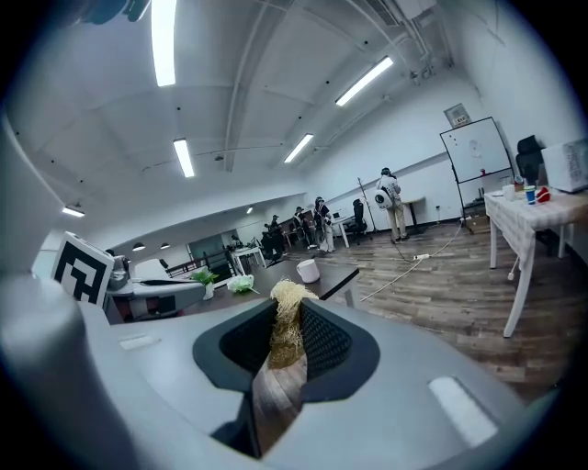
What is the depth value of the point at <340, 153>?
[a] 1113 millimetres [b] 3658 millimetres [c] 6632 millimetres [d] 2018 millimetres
[b]
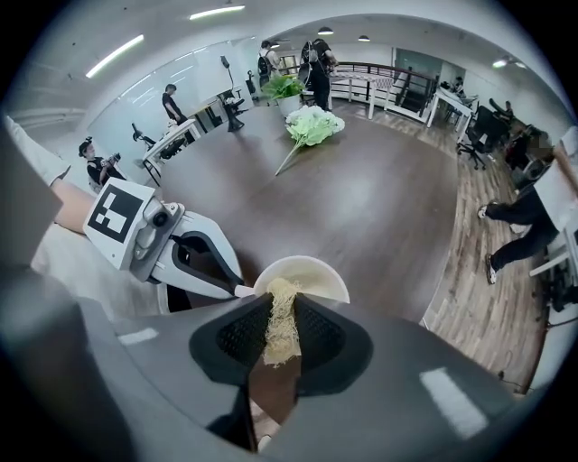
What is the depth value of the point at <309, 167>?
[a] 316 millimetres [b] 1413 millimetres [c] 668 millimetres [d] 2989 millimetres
[a]
